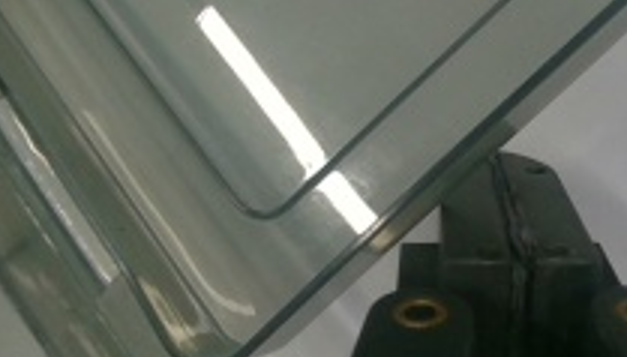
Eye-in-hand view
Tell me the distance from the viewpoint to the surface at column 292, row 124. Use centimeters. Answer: 10.0
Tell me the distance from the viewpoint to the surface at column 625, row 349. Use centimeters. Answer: 6.0
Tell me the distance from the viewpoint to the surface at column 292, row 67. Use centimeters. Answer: 12.4
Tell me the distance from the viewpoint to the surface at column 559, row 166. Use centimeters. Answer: 10.7
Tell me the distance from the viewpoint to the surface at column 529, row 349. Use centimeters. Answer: 7.5
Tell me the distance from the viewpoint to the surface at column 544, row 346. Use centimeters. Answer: 7.4
